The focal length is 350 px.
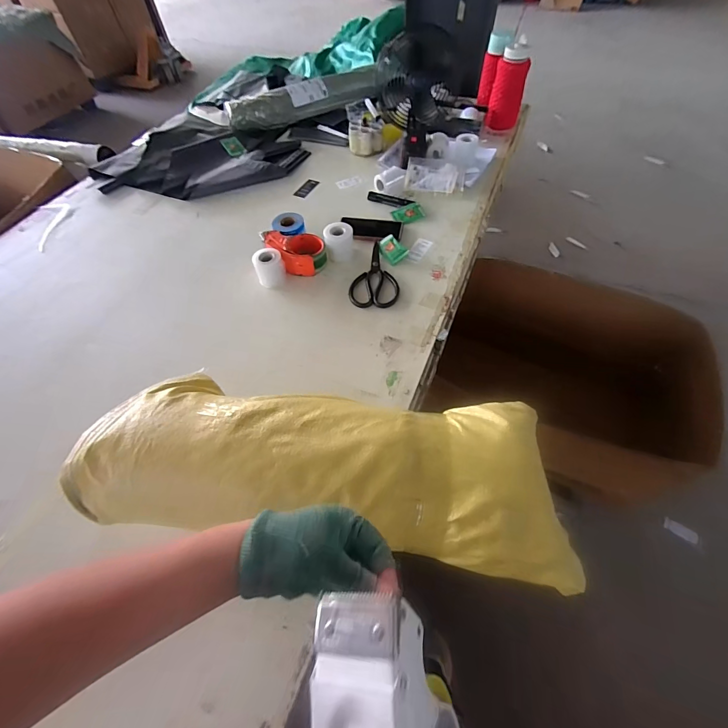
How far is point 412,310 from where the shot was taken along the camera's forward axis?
76.6cm

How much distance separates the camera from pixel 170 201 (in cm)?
102.8

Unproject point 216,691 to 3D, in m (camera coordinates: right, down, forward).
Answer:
(-0.186, 0.412, 0.444)

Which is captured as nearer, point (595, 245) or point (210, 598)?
point (210, 598)

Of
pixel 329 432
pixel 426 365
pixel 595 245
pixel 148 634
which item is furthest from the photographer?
pixel 595 245

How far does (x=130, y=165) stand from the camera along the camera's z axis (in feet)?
3.592

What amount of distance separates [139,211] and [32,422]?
0.617 meters

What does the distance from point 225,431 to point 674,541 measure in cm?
189.6

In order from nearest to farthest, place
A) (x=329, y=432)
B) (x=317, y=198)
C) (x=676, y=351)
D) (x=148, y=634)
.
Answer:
(x=148, y=634)
(x=329, y=432)
(x=317, y=198)
(x=676, y=351)

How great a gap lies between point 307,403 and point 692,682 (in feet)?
6.307

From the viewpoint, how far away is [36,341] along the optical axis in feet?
2.648

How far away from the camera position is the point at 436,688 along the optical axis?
251 mm

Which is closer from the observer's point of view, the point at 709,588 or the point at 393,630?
the point at 393,630

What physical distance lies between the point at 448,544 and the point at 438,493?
0.059 metres

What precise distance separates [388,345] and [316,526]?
1.573 ft

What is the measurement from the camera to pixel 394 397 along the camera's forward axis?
64.8 centimetres

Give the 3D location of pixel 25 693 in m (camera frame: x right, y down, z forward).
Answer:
(-0.216, 0.211, 0.225)

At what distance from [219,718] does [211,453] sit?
1.067 feet

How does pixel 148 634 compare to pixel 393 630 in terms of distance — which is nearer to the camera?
pixel 393 630

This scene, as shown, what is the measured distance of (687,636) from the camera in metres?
1.377

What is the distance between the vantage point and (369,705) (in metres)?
0.198

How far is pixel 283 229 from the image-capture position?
86.7cm

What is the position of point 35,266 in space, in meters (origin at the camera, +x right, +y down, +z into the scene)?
(-0.827, -0.246, 0.888)
